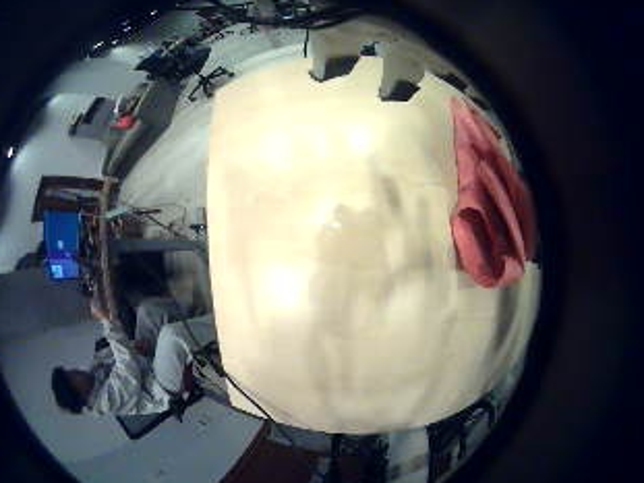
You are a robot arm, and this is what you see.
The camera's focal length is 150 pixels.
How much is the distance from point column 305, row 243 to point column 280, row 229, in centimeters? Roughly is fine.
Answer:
4 centimeters
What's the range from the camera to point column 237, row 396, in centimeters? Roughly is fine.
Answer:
19 centimeters
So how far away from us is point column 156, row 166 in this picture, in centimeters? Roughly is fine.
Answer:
119 centimeters
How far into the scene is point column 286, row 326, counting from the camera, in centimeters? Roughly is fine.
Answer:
19 centimeters
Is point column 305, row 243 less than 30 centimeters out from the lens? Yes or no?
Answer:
yes
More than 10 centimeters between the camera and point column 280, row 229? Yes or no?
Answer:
yes
